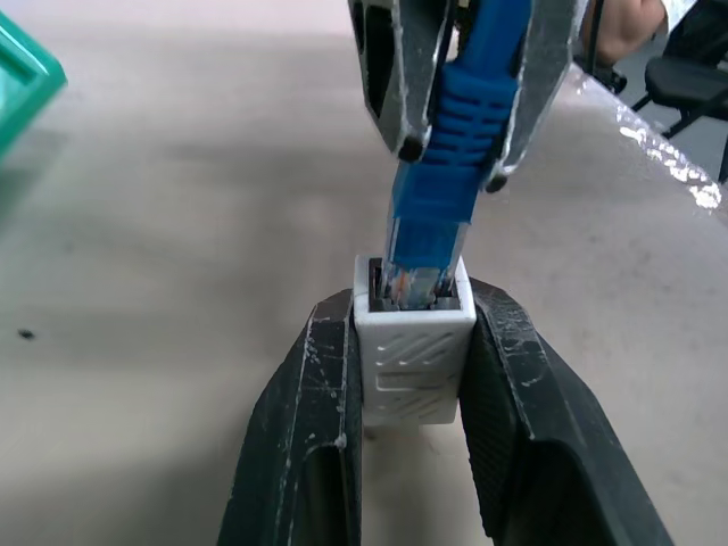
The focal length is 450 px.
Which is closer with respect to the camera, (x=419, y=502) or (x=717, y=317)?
(x=419, y=502)

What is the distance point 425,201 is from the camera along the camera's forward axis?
69 mm

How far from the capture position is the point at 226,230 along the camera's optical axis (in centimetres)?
13.9

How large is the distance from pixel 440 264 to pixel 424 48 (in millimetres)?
33

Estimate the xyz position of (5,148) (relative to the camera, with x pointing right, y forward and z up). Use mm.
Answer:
(-104, 128, 37)

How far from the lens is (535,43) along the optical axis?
6.3 centimetres

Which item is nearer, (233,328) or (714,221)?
(233,328)

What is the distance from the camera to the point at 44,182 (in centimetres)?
14.9

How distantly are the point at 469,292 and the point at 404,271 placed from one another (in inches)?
0.51

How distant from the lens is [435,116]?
62 mm

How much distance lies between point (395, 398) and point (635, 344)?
0.074 meters

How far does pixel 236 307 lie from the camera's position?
0.389 ft

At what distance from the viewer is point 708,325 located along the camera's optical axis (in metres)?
0.126

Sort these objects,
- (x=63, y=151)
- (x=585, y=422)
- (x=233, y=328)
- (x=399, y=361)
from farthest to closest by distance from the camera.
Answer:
(x=63, y=151) → (x=233, y=328) → (x=399, y=361) → (x=585, y=422)

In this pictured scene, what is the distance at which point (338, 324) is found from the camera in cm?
7.8

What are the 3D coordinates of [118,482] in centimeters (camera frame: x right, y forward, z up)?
(-4.8, 8.6, -4.1)

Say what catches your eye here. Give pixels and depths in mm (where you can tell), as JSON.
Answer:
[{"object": "white coupler", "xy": [414, 354], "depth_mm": 82}, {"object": "blue cable", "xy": [454, 137]}]

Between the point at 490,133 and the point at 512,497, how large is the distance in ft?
0.170
